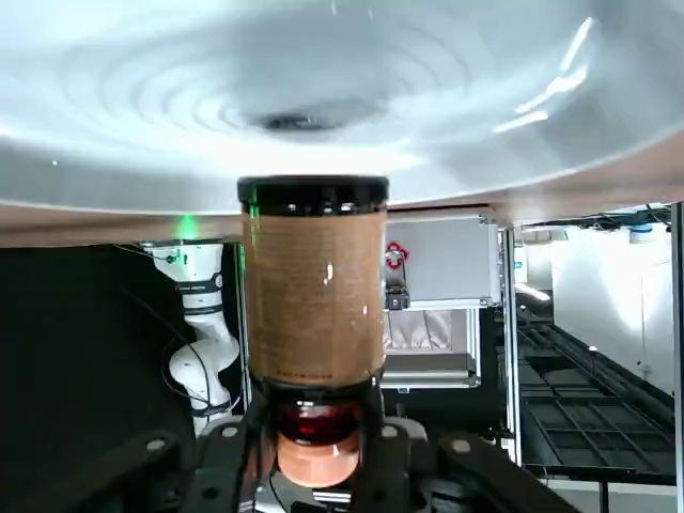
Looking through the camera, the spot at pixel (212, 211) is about 19.3 cm away.
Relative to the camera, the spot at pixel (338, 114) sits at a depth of 12.3 cm.
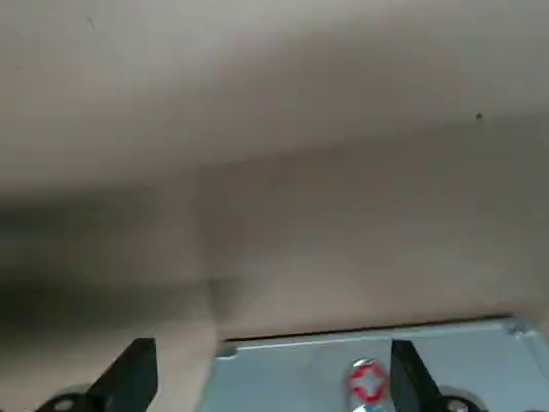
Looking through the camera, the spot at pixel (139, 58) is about 23.8 cm away.
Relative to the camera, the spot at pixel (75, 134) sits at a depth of 26.6 cm.
